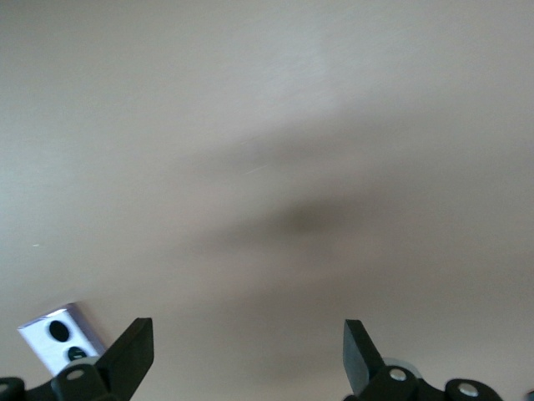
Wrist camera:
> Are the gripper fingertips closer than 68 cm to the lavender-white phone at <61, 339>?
yes
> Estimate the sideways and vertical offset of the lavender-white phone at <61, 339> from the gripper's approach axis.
left: 24.7 cm and down: 12.4 cm
